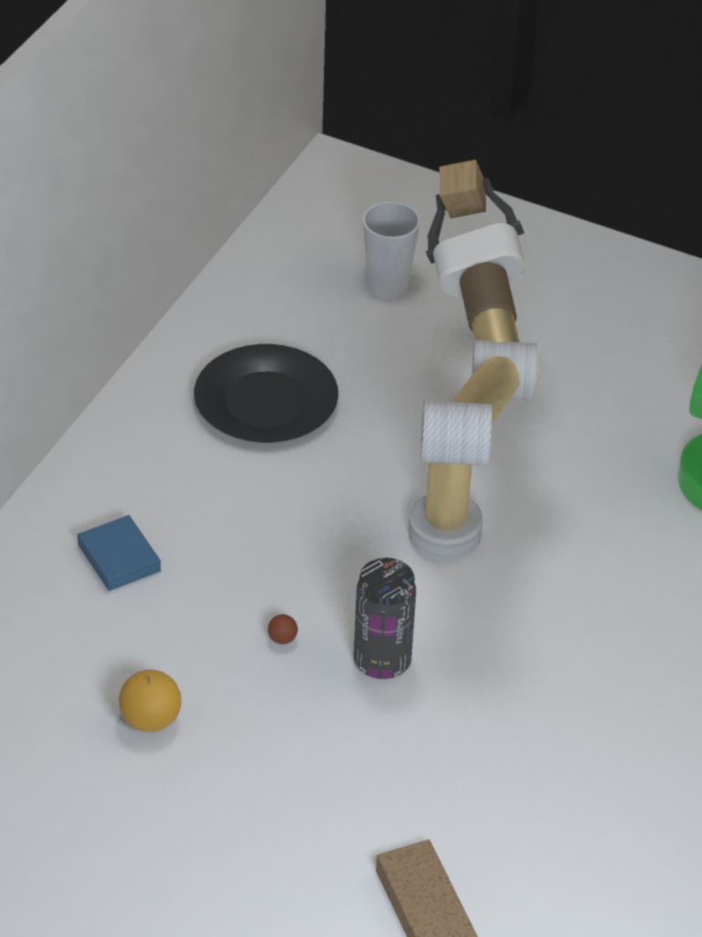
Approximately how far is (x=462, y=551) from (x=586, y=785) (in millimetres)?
344

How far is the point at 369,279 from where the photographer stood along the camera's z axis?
320.8cm

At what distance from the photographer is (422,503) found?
291.7 centimetres

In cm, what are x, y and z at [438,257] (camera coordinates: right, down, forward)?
(10.0, -24.2, 292.0)

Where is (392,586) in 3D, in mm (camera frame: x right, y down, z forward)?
(44, 125, 2687)

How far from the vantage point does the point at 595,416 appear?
307.9cm

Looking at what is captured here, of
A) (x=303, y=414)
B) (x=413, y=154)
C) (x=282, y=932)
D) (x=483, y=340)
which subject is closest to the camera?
(x=282, y=932)

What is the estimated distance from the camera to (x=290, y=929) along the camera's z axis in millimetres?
2538

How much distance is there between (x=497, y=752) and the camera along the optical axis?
8.878 ft

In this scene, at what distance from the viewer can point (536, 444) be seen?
3.04 meters

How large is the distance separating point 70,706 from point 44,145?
0.60 meters

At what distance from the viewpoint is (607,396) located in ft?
10.19

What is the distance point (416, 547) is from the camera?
114.42 inches

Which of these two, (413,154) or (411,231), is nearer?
(411,231)

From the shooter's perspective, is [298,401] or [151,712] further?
[298,401]

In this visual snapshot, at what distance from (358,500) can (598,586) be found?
301mm

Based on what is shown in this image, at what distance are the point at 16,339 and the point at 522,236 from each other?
78.8 centimetres
